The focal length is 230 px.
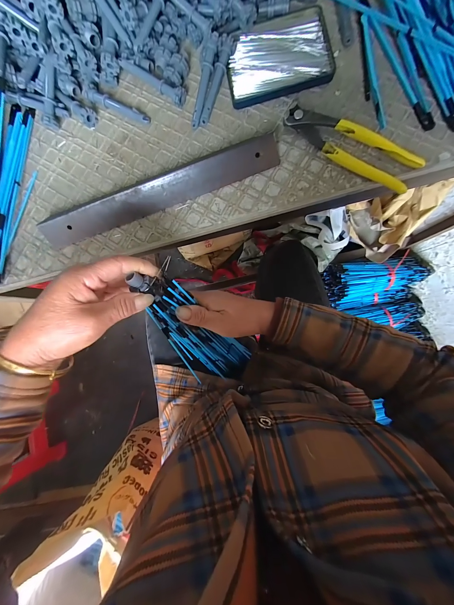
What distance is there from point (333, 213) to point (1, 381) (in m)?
0.862

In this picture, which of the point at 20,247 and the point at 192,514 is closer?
the point at 192,514

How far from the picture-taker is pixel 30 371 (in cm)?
19.2

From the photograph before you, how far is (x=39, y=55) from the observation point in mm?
311

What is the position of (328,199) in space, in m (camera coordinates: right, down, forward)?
(0.124, -0.126, 0.285)

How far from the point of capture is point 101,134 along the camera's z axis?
326mm

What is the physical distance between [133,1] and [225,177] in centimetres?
23.1

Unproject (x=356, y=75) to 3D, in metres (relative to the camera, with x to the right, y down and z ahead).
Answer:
(0.159, -0.280, 0.288)

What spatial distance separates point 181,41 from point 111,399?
1238mm

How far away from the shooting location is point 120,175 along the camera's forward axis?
318mm

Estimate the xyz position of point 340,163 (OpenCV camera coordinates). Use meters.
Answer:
(0.137, -0.167, 0.280)

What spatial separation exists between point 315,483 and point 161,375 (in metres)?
0.393

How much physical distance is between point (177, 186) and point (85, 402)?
119.4 cm

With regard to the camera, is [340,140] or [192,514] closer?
[192,514]

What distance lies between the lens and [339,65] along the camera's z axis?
29.0 cm

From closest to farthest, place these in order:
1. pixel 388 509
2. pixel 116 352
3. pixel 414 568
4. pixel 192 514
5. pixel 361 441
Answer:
pixel 414 568 → pixel 388 509 → pixel 192 514 → pixel 361 441 → pixel 116 352

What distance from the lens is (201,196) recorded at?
11.99 inches

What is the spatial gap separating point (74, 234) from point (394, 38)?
1.524ft

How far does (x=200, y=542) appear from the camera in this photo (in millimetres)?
148

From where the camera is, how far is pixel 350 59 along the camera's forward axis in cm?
28.9

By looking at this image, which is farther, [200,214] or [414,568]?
[200,214]

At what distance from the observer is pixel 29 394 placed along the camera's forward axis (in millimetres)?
199

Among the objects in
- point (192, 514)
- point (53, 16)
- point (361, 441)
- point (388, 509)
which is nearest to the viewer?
point (388, 509)
